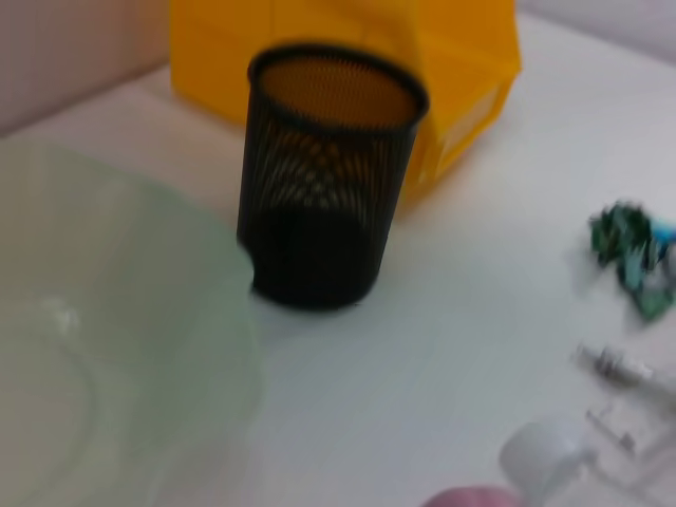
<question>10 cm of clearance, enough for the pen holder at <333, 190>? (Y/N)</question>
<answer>Y.</answer>
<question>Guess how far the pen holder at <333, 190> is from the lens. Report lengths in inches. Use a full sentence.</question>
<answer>The pen holder at <333, 190> has a depth from the camera of 11.3 in.</answer>
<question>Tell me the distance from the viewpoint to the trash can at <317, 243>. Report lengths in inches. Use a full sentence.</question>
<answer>Along the camera's viewing axis, the trash can at <317, 243> is 12.0 in out.</answer>
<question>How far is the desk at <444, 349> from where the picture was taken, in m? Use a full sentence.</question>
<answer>The range from the camera to the desk at <444, 349> is 0.324 m.</answer>
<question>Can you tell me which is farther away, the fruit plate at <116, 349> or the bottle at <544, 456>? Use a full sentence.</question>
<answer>Looking at the fruit plate at <116, 349> and the bottle at <544, 456>, the one further back is the fruit plate.</answer>
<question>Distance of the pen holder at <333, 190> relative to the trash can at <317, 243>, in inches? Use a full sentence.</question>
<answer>The pen holder at <333, 190> lies at a distance from the trash can at <317, 243> of about 1.2 in.</answer>
